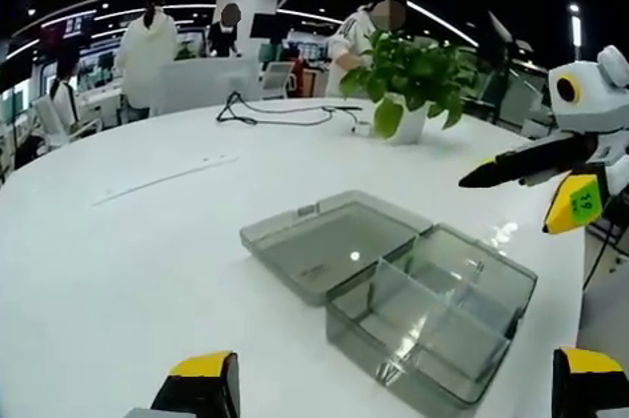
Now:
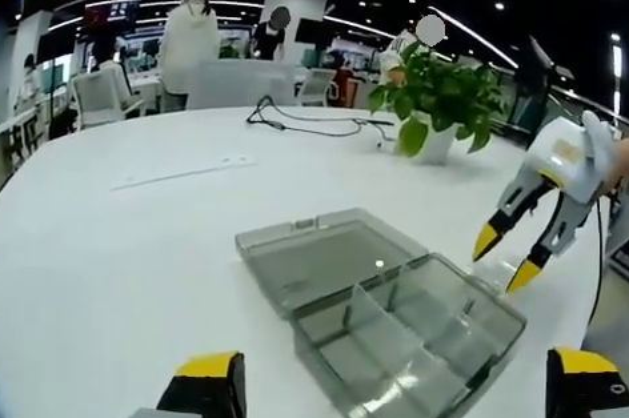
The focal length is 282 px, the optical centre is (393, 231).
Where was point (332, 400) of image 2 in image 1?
[374, 375]
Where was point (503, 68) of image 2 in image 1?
[461, 46]
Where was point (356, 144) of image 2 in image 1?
[330, 131]
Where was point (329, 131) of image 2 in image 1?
[301, 120]
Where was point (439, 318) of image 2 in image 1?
[457, 284]
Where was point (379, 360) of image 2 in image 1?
[410, 330]
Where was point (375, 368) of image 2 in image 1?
[409, 338]
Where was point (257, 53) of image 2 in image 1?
[214, 53]
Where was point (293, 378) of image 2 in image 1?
[331, 365]
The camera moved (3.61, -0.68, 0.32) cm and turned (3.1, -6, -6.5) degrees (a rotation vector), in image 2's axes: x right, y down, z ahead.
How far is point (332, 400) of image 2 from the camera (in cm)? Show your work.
Match in image 1: (374, 375)
Lens distortion: too large to triangulate
Depth ~ 16.7 cm
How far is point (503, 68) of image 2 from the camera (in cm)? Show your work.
Match in image 1: (461, 46)
Lens distortion: too large to triangulate
Depth ~ 429.8 cm
